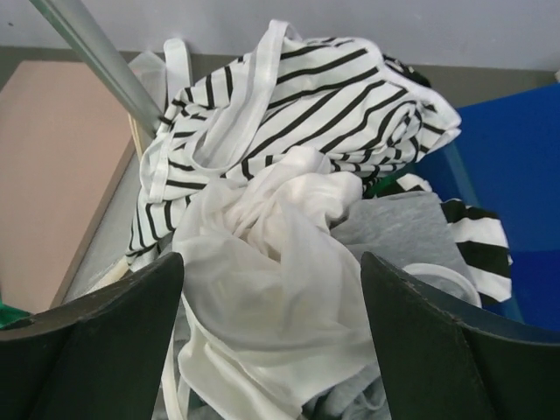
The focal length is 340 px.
(1) Estimate depth: the spot at (280, 118).
Solution: Approximately 0.274 m.
(2) How far is the spot at (516, 63) from the spot at (266, 105)?
Solution: They're about 0.342 m apart.
(3) Of the spot at (242, 304) and the spot at (516, 63), which has the smaller depth?
Solution: Going with the spot at (242, 304).
(4) How far off is the spot at (126, 135) from whoever took this picture?
Solution: It's roughly 0.405 m from the lens.
(5) Could you estimate how far the spot at (417, 101) is from the camera?
Solution: Looks like 0.282 m.
(6) Check if the spot at (266, 105) is closer to camera than the spot at (54, 178).
Solution: yes
